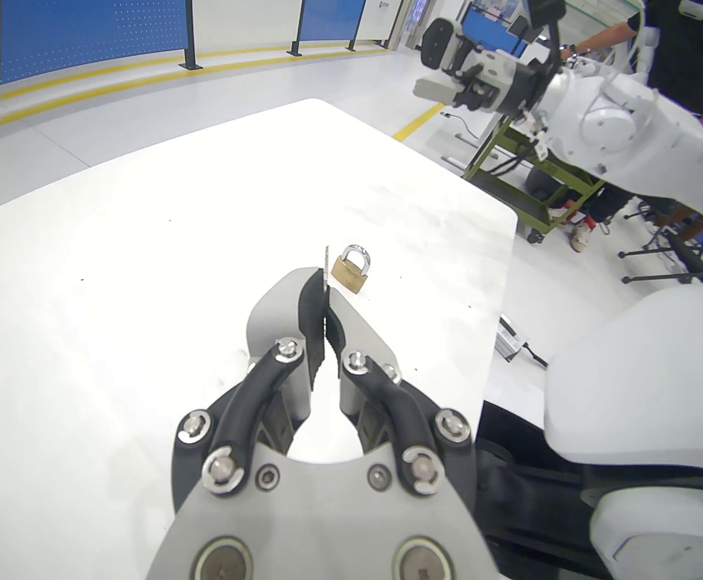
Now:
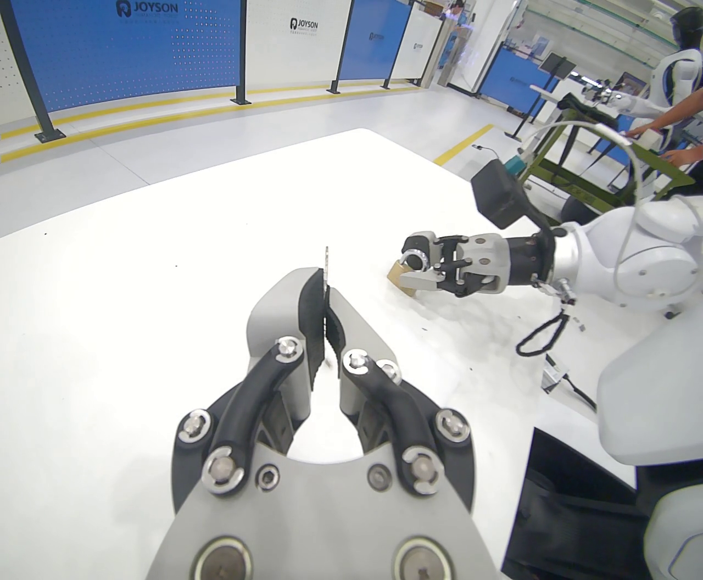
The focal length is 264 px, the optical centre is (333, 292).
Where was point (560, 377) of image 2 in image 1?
[520, 346]
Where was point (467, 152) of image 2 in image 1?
[435, 120]
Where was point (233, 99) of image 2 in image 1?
[182, 64]
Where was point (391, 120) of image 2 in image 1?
[357, 86]
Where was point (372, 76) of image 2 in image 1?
[336, 37]
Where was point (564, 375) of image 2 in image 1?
[524, 344]
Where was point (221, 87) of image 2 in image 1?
[167, 51]
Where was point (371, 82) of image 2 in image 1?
[335, 43]
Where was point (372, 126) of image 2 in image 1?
[337, 92]
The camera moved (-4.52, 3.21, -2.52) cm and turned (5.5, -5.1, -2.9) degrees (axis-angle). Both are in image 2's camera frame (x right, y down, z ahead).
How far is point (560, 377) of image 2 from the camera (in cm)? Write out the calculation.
In image 1: (520, 346)
Lens distortion: too large to triangulate
Estimated depth ≈ 105.1 cm
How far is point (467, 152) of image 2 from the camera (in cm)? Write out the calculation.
In image 1: (435, 120)
Lens distortion: small
Without the rotation = (435, 120) rotated by (-5.5, 5.1, 2.9) degrees = (464, 154)
Parallax in x = 464 - 467 = -3 px, too small to triangulate
Estimated depth ≈ 291.5 cm
